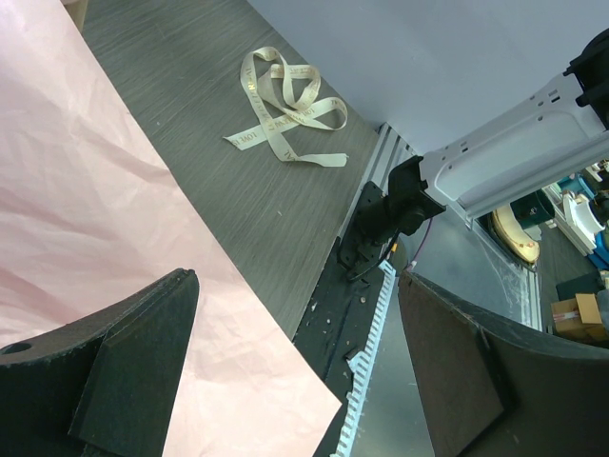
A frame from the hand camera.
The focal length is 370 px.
Q1. Not the pixel distance, the real one: how far is the point at [382, 201] from the point at [482, 169], in mm? Leave out the unit.
A1. 161

Q2. i need the depth for the point at [579, 434]
Use mm. Leave out the unit.
A2. 57

Q3. Compared with the point at [493, 266], is the point at [382, 201] closer to the camera? (yes/no)
A3. yes

Q4. Out of the point at [159, 248] and the point at [339, 277], which is closer in?
A4. point at [159, 248]

